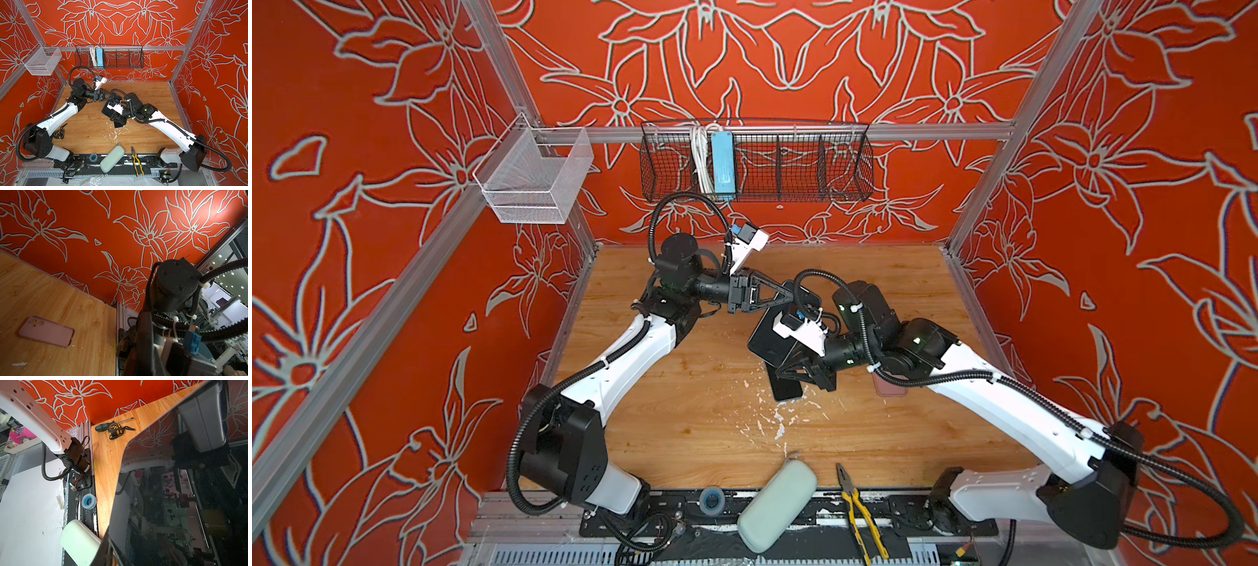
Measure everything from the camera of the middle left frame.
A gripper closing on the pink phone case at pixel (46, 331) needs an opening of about 3.0 inches.
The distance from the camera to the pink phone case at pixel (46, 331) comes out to 15.6 inches.
